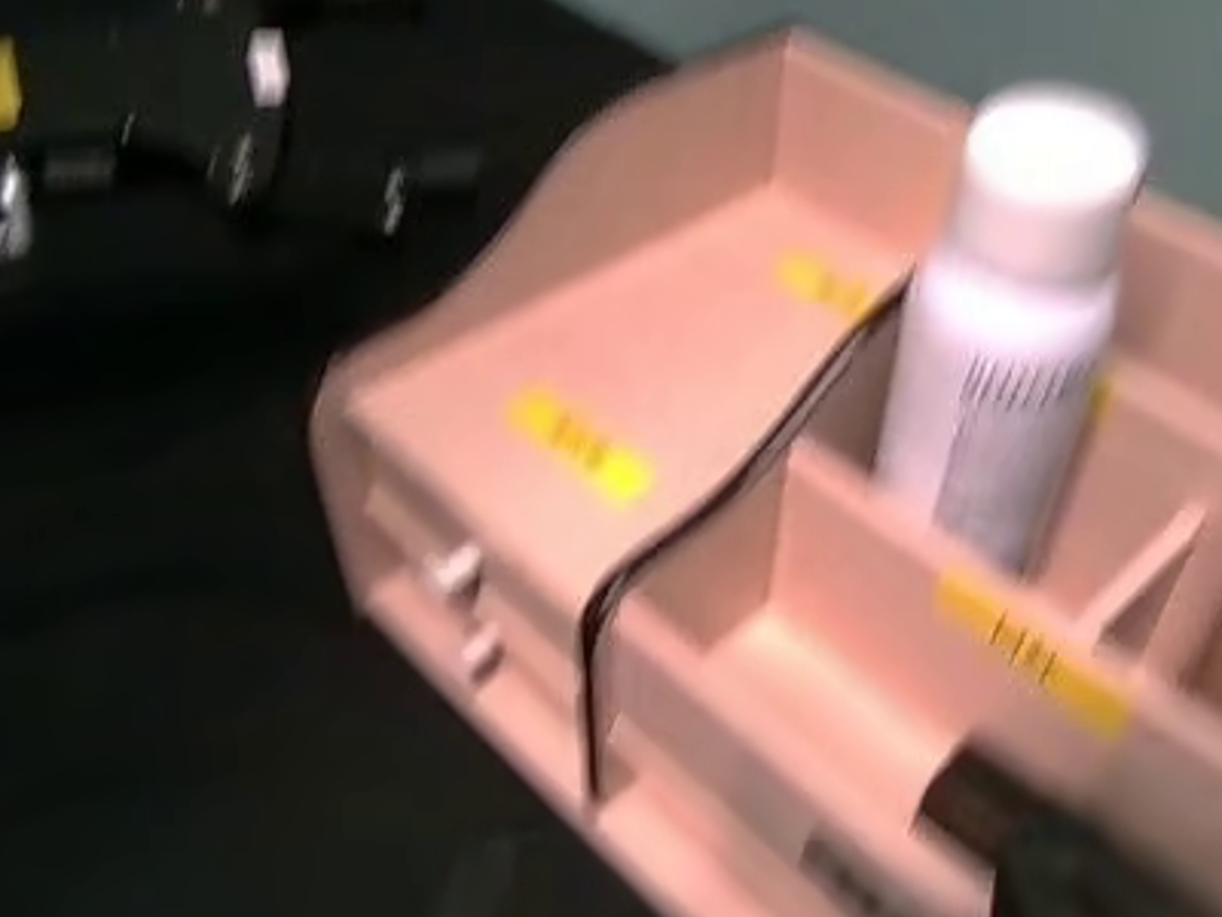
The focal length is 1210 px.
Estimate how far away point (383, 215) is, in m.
0.345
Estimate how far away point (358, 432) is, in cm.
33.6
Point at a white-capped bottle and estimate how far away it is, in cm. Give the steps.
Location: (1006, 313)
Opposite edges: (911, 291), (1105, 347)
Apparent size = √((1105 − 911)² + (347 − 291)²) = 202 px
True size ≈ 4.1 cm
Depth = focal length × true size ÷ apparent size = 1210 × 4.1 ÷ 202 = 24.6 cm
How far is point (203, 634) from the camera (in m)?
0.375
